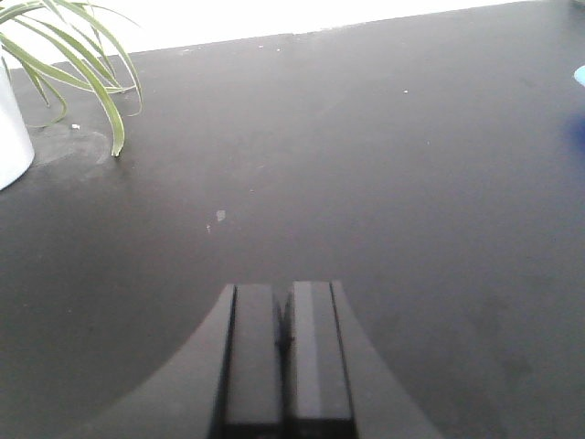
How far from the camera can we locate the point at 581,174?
1.163 ft

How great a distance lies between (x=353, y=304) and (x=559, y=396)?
114 mm

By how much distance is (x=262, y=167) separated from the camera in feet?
1.404

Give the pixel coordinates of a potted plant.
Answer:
(81, 56)

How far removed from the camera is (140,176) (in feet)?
1.467

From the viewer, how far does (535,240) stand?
0.305 m

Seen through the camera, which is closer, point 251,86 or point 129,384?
point 129,384

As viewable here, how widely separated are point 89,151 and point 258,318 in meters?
0.464

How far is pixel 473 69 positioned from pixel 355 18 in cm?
27.2

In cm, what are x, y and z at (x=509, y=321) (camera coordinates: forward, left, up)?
(25.8, -12.9, -6.9)

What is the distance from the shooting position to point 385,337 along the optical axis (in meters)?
0.259

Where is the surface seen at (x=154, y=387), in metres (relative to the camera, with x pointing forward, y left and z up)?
(0.077, 0.022, -0.032)

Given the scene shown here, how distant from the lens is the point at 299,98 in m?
0.541

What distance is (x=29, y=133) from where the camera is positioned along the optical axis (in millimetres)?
571

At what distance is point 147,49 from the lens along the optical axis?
77.8 cm

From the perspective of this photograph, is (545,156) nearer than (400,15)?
Yes

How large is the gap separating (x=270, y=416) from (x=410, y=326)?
0.675 feet

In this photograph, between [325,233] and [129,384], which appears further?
[325,233]
